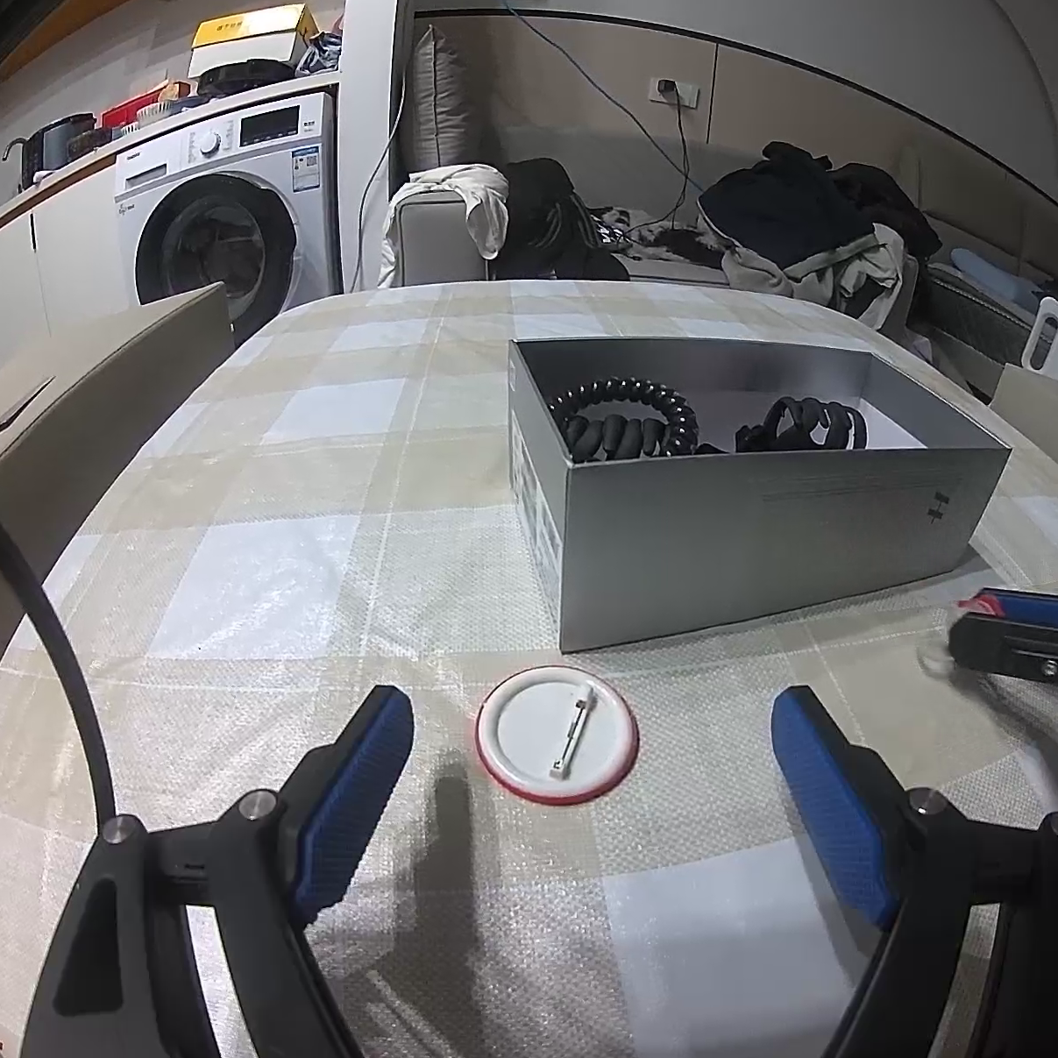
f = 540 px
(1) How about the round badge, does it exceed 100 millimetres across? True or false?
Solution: False
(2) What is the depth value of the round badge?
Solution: 137 millimetres
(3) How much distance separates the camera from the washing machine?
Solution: 810 millimetres
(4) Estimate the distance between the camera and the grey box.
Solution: 140 millimetres
